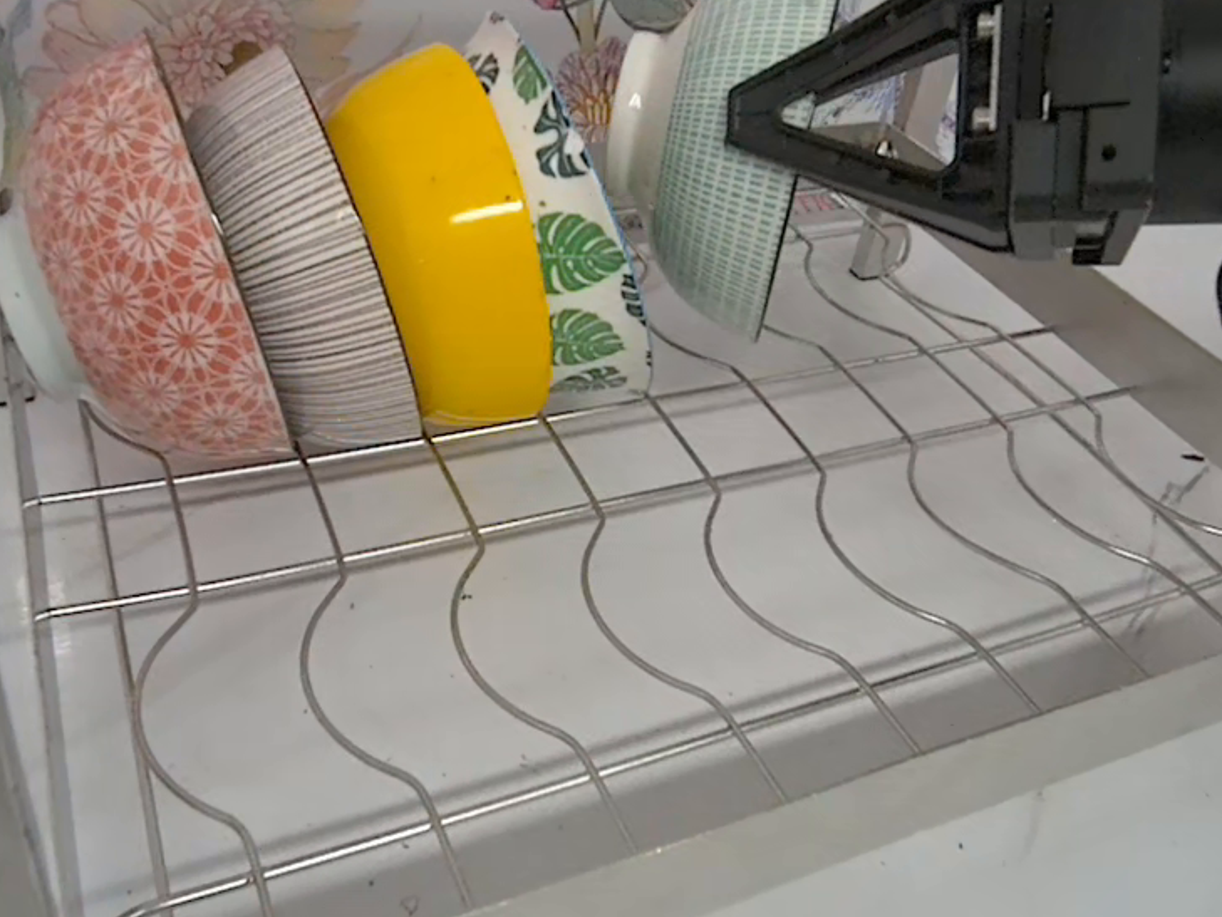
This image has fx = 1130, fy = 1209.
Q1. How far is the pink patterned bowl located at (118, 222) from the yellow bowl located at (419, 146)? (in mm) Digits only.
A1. 79

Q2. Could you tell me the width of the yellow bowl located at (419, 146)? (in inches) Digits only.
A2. 1.6

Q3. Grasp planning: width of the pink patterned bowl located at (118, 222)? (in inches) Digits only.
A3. 1.8

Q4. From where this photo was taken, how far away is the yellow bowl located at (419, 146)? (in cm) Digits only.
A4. 30.0

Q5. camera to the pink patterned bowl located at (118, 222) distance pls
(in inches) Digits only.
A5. 10.5

